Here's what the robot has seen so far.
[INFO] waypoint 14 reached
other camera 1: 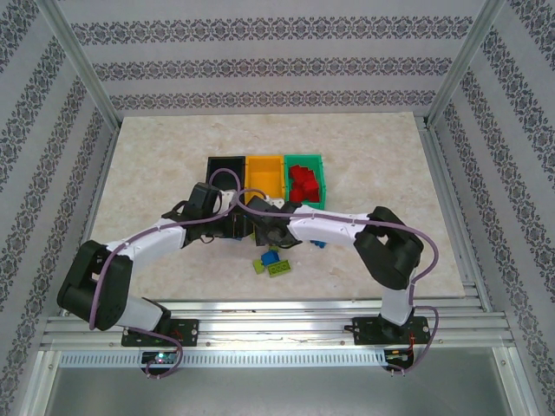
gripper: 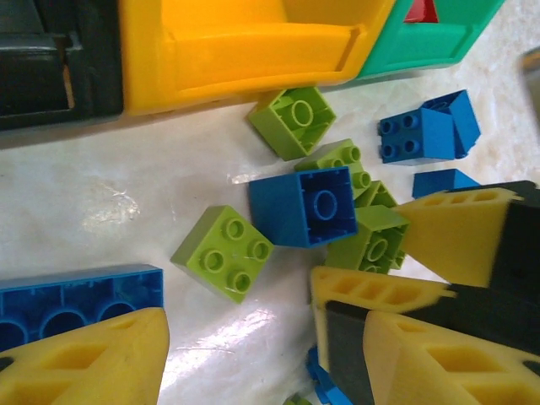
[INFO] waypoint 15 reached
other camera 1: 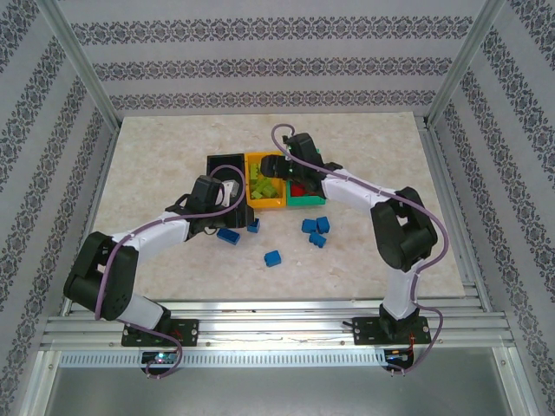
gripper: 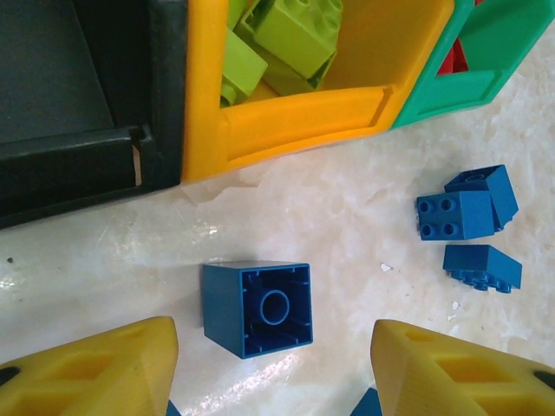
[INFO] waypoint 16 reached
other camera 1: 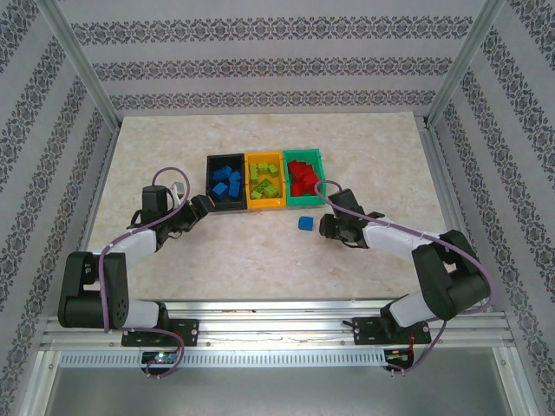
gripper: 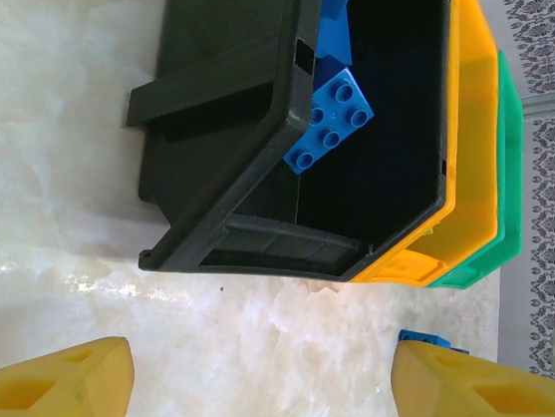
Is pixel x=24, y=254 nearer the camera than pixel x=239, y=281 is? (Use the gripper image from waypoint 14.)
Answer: Yes.
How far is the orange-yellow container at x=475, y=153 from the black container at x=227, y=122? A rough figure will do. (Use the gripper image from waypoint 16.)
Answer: Approximately 9 in.
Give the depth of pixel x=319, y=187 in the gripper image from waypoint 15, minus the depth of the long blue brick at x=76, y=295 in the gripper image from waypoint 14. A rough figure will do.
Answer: 3 in.
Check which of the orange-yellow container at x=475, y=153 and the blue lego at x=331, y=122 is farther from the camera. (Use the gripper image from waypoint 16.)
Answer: The orange-yellow container.
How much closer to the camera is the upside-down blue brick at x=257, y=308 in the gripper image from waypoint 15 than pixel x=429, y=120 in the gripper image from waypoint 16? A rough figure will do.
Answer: 2 in.
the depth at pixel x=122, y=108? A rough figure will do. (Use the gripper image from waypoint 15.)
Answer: Approximately 5 in.
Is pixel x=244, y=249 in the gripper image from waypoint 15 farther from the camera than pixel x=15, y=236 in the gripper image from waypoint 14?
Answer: Yes.
